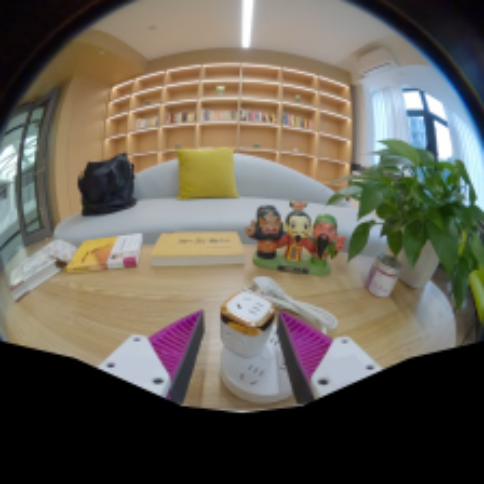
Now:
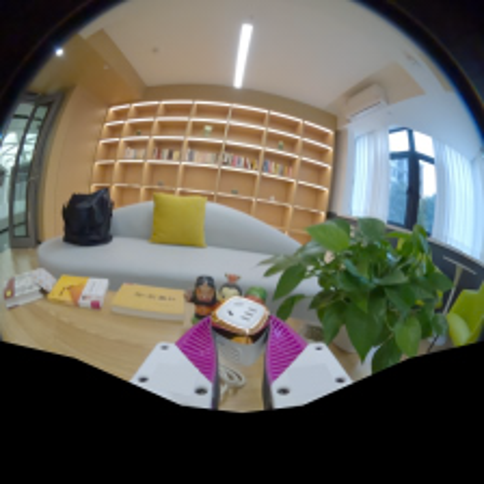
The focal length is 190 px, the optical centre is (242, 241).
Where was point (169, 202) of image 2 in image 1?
[194, 155]
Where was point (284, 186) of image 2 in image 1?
[305, 139]
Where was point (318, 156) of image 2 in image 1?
[336, 109]
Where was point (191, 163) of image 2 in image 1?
[207, 122]
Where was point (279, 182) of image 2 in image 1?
[301, 135]
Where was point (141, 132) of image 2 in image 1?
[150, 102]
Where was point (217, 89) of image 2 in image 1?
[224, 52]
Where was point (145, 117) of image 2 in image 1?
[152, 87]
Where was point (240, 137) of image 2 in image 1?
[255, 93]
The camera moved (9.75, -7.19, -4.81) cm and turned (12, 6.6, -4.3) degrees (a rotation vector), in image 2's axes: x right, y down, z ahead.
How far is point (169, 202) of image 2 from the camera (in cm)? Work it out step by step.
Match in image 1: (194, 155)
Lens distortion: too large to triangulate
Estimated depth ≈ 125.8 cm
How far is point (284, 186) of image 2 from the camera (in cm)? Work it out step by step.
Match in image 1: (305, 139)
Lens distortion: too large to triangulate
Estimated depth ≈ 282.5 cm
